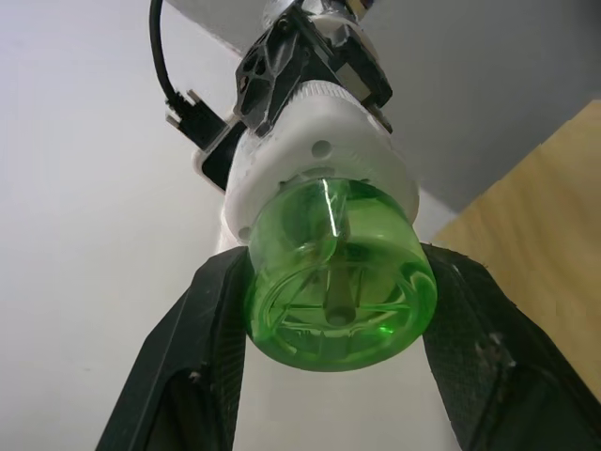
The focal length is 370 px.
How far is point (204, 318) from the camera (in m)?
0.066
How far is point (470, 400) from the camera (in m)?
0.068
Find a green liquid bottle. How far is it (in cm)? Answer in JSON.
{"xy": [341, 296], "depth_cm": 7.7}
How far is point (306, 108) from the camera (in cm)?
10.0
